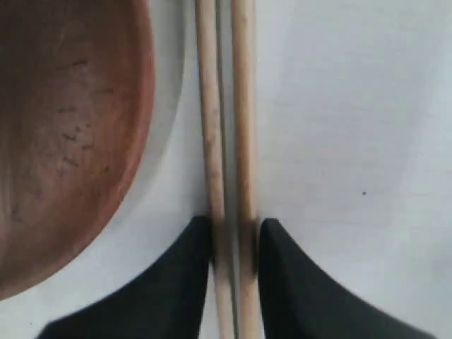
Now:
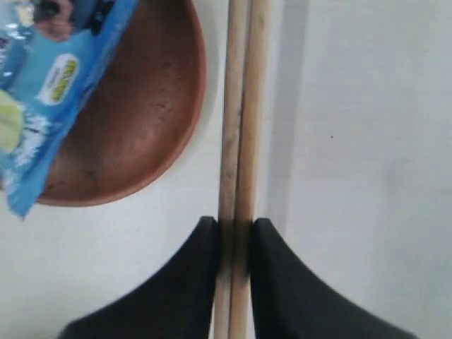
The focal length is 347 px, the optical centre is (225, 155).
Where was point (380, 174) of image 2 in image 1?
[433, 251]
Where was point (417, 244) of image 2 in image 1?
out of view
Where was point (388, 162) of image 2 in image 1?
[448, 234]
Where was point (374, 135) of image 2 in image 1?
[436, 193]
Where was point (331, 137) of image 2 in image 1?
[367, 194]
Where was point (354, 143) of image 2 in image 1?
[402, 204]
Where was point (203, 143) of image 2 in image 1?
[150, 199]
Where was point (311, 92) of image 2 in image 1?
[343, 121]
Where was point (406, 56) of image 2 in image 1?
out of view
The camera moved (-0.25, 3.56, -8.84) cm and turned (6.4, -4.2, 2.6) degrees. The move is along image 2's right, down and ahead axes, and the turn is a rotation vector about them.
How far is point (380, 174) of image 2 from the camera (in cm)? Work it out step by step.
In image 1: (433, 251)
Lens distortion: small
Corrected for the turn = (433, 251) rotated by (-6.4, 4.2, -2.6) degrees = (484, 289)
Disparity in y = 289 − 174 = 115 px
Pixels from centre = 289 − 155 = 134 px
Depth = (focal length × move down − pixels from centre × move ahead) ÷ disparity = (347 × 3.56 − 134 × (-8.84)) ÷ 115 = (1235.32 − (-1184.56)) ÷ 115 = 2419.88 ÷ 115 = 21.0 cm
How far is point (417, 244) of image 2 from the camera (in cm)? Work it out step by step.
In image 1: out of view, so can't triangulate
Estimated depth ≈ 22.2 cm
